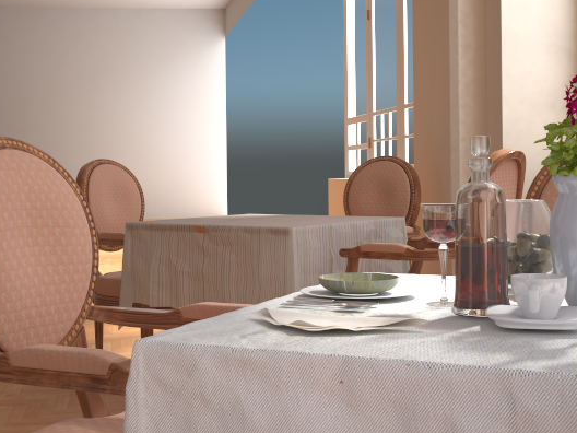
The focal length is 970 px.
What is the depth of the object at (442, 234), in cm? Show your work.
Edge pixels: (438, 203), (438, 307)
Real size ≈ 14.0 cm
Size in the image = 307 − 203 = 104 px
Distance = focal length × real size ÷ size in the image = 970 × 14.0 ÷ 104 = 130.6 cm
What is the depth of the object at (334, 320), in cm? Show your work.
Edge pixels: (270, 308), (425, 319)
Real size ≈ 18.2 cm
Size in the image = √((425 − 270)² + (319 − 308)²) = 155 px
Distance = focal length × real size ÷ size in the image = 970 × 18.2 ÷ 155 = 113.9 cm
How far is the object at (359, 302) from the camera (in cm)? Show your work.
Edge pixels: (296, 297), (377, 302)
Real size ≈ 11.2 cm
Size in the image = √((377 − 296)² + (302 − 297)²) = 81 px
Distance = focal length × real size ÷ size in the image = 970 × 11.2 ÷ 81 = 134.1 cm
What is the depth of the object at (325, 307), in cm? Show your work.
Edge pixels: (279, 306), (372, 308)
Real size ≈ 12.5 cm
Size in the image = √((372 − 279)² + (308 − 306)²) = 93 px
Distance = focal length × real size ÷ size in the image = 970 × 12.5 ÷ 93 = 130.4 cm
